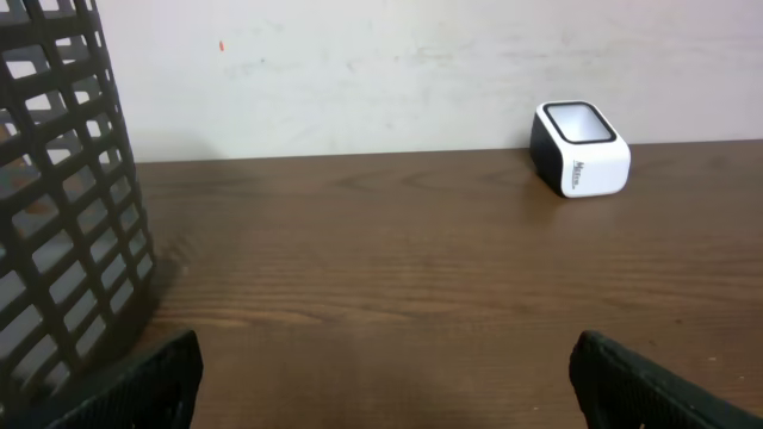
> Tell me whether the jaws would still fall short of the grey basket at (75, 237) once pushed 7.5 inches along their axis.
No
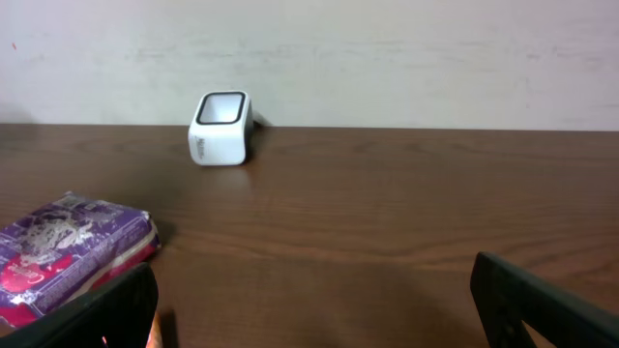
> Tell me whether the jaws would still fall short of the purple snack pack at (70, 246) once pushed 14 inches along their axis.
No
